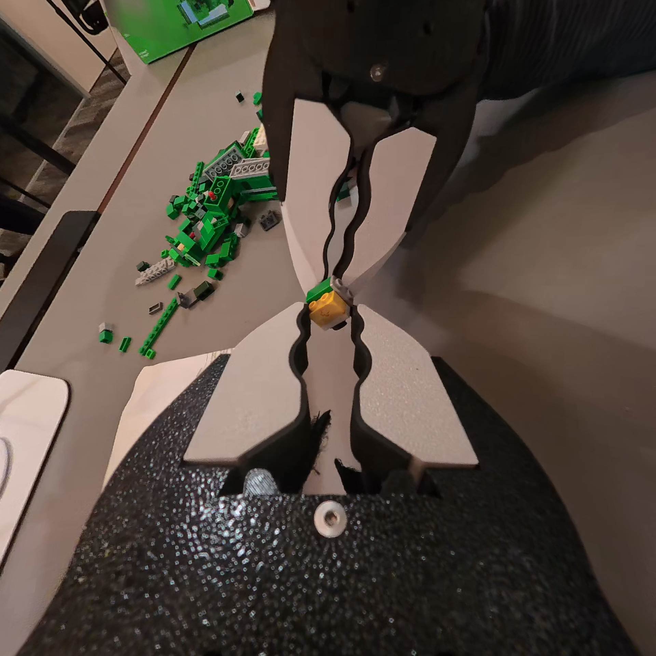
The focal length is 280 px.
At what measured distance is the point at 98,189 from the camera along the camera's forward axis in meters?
0.431

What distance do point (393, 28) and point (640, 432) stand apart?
204 millimetres

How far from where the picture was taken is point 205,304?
260mm

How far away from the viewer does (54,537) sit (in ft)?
0.765

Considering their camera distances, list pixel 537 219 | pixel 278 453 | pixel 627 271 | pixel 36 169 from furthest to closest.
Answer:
pixel 36 169, pixel 537 219, pixel 627 271, pixel 278 453

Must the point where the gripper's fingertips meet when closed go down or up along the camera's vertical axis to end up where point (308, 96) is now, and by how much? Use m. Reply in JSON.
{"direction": "up", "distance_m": 0.088}

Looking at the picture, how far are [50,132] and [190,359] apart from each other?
4.375 meters

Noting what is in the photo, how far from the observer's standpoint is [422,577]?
0.043 m

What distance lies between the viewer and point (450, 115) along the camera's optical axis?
0.390 ft

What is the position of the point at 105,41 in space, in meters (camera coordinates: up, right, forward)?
(3.129, -2.425, 3.003)

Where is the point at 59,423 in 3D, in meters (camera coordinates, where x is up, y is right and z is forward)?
(-0.097, -0.272, 0.280)

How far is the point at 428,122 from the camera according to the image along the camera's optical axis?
0.119 meters

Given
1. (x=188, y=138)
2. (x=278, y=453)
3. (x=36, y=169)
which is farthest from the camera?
(x=36, y=169)

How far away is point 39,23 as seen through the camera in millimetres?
2575

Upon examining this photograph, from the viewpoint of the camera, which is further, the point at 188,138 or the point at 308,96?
the point at 188,138

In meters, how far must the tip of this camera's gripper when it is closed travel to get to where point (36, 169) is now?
4.347

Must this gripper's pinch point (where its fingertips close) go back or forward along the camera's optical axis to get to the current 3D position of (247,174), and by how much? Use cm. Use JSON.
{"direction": "forward", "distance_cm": 10.3}

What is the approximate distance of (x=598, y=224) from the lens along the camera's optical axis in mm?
161

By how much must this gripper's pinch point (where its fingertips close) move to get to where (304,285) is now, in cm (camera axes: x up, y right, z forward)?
(1.4, -1.2, 0.3)

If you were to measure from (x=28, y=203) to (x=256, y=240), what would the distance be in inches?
148.74

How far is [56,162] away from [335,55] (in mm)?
2147

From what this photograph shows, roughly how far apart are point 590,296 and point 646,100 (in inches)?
5.48

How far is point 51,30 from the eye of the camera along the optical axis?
2.647 meters

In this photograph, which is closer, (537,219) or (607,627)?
(607,627)

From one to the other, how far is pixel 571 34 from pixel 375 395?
0.233 m

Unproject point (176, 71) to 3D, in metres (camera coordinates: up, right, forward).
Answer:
(0.436, -0.258, 0.468)

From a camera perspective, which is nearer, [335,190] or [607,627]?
[607,627]
